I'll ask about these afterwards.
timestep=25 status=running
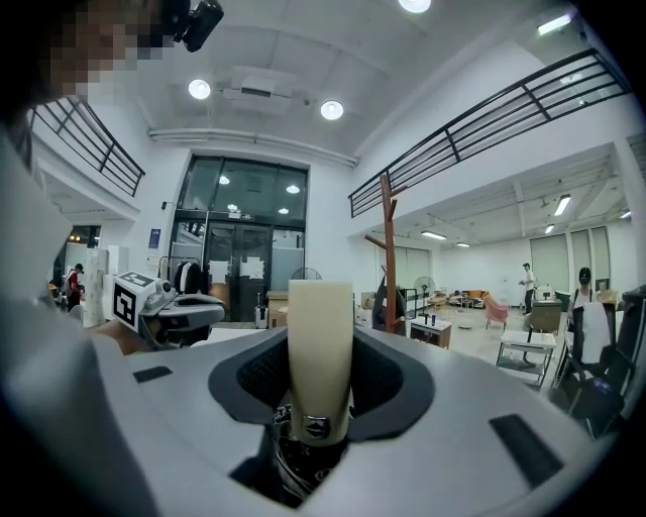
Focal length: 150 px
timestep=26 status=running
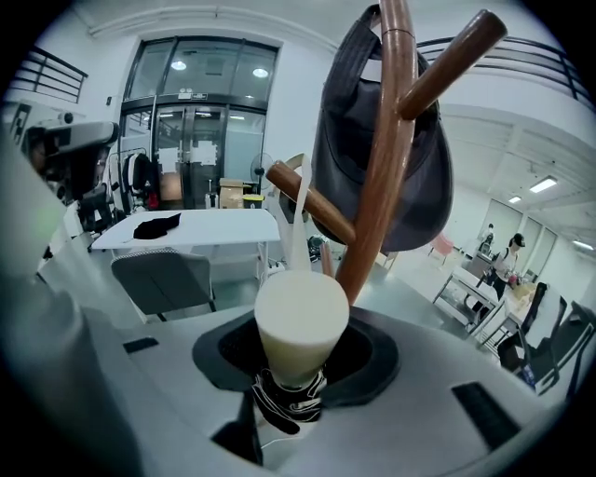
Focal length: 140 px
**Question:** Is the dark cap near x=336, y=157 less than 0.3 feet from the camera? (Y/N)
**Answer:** N.

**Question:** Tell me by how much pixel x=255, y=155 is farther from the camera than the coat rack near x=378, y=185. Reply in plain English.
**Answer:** by 9.3 feet

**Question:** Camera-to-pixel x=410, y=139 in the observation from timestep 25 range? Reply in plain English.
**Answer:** Approximately 7.7 feet.

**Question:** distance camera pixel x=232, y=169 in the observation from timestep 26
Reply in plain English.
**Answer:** 9.5 feet, roughly.

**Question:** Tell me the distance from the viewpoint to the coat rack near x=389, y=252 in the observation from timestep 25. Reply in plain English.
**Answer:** The depth is 1.7 feet.

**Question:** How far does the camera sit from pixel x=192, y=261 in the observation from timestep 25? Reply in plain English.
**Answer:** Close to 9.8 feet.

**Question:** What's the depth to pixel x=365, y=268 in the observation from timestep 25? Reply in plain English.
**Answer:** Roughly 14.0 feet from the viewpoint.

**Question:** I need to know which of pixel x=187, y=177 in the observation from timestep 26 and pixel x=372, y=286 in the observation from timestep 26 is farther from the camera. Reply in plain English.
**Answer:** Pixel x=187, y=177 in the observation from timestep 26, it's more distant.

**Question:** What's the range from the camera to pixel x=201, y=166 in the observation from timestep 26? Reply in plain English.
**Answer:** Somewhere near 8.5 feet.

